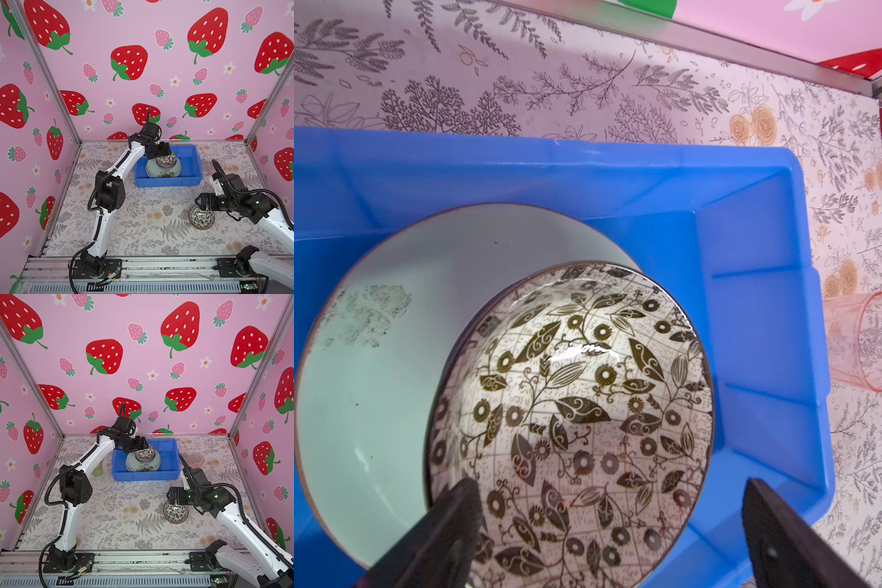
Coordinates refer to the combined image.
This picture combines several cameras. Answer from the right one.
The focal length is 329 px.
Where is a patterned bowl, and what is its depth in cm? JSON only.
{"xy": [579, 407], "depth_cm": 16.1}
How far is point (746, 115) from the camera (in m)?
0.345
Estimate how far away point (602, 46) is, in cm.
26.5
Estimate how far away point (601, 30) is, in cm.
26.5
